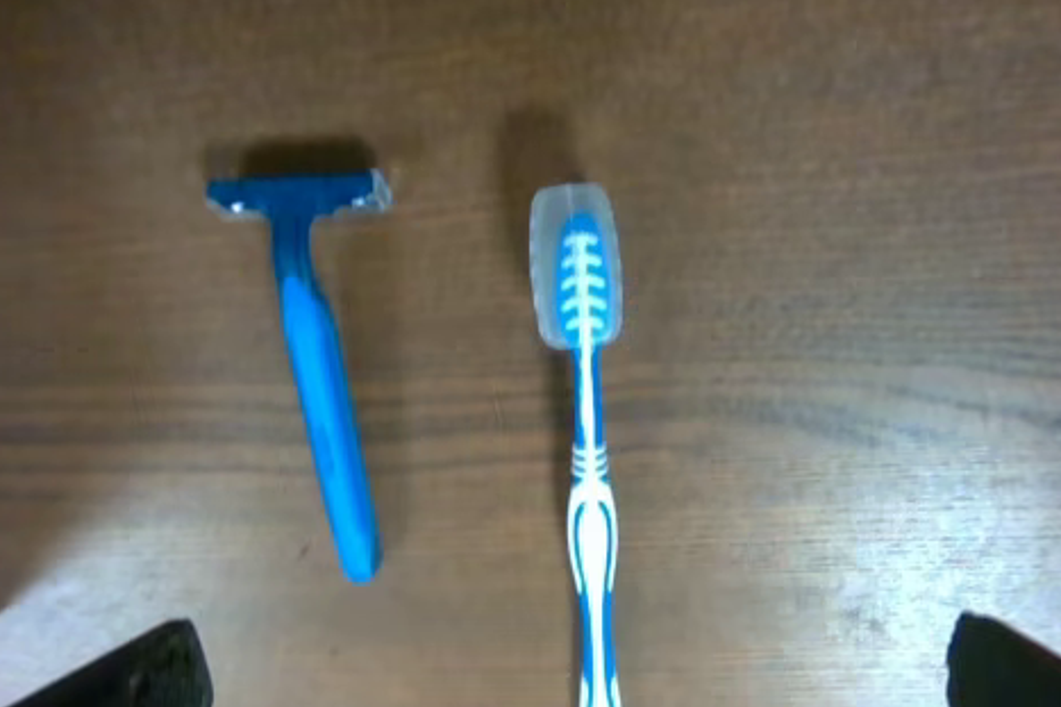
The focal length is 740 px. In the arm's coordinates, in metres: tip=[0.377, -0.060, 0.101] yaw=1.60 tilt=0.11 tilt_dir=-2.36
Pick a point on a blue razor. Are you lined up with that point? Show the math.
Blue razor: at (289, 201)
Where the gripper would land: (588, 412)
Error right in the picture ≈ -0.072 m
Error up in the picture ≈ 0.048 m
Picture right, in the arm's axes = (cos(yaw), sin(yaw)) = (cos(1.60), sin(1.60)) = (-0.029, 1.000)
Picture up, in the arm's axes = (-sin(yaw), cos(yaw)) = (-1.000, -0.029)
Move = error right * picture right + error up * picture up = -0.072 * (-0.029, 1.000) + 0.048 * (-1.000, -0.029) = (-0.046, -0.073) m
Target = tip + move = (0.377, -0.060) + (-0.046, -0.073) = (0.331, -0.133) m
Length of the move = sqrt((-0.046)^2 + (-0.073)^2) = 0.086 m
Lined up (within 0.02 m)? 0.086 >= 0.02, so no
